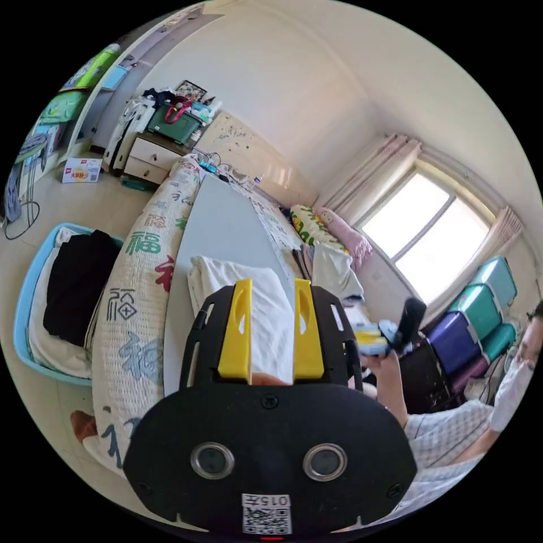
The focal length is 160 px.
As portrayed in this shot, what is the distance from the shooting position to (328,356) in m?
0.066

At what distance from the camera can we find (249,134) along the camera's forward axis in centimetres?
147.6

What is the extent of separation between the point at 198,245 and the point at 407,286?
203.7 cm

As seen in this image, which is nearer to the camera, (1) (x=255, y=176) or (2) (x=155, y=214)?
(2) (x=155, y=214)

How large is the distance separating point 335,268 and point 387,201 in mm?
2010

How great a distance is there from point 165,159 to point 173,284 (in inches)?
58.03

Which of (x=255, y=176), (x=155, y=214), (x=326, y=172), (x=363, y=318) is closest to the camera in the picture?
(x=155, y=214)

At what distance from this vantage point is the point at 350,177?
6.753 feet

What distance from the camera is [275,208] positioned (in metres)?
1.936

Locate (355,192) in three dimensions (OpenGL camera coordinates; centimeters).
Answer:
(122.2, 125.8, -198.5)

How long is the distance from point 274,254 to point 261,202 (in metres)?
1.078

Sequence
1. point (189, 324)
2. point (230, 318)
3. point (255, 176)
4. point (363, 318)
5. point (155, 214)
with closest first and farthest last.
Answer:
1. point (230, 318)
2. point (189, 324)
3. point (155, 214)
4. point (363, 318)
5. point (255, 176)

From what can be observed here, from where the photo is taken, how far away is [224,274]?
1.145 feet

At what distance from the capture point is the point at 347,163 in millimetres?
2209

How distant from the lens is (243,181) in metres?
1.551

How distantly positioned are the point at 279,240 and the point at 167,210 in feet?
2.459

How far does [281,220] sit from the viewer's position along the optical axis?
1688 mm

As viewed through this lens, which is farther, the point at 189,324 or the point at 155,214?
the point at 155,214

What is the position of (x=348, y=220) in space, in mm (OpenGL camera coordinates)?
(1074, 794, -2040)

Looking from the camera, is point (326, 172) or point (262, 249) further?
point (326, 172)

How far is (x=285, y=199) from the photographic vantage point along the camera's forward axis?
2.408 m

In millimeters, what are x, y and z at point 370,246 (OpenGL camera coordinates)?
(1137, 345, -1633)

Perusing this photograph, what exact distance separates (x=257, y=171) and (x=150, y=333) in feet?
7.502
